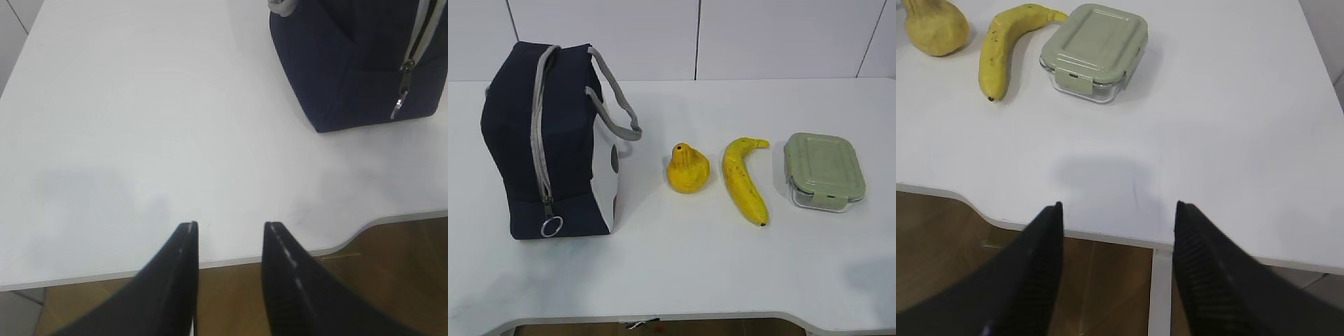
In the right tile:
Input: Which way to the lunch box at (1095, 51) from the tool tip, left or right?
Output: From what I can see, left.
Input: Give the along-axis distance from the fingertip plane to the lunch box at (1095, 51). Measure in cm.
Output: Approx. 31.6 cm.
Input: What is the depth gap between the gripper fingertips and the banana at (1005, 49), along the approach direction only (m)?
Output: Approx. 0.356 m.
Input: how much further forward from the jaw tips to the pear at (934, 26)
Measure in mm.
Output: The pear at (934, 26): 356 mm.
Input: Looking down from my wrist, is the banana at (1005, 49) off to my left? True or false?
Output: true
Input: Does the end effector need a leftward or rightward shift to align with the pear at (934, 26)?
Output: Left, I think.
